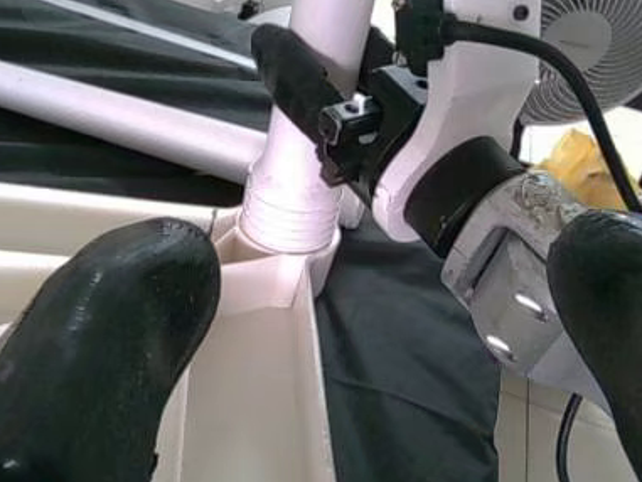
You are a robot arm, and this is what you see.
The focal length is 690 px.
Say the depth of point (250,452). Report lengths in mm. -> approximately 300 mm
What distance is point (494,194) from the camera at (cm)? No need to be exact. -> approximately 26 cm
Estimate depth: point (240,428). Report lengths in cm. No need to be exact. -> approximately 31 cm
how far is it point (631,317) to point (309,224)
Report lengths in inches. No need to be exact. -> approximately 11 in
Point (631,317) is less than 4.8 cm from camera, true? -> no
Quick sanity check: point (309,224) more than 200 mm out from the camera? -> yes
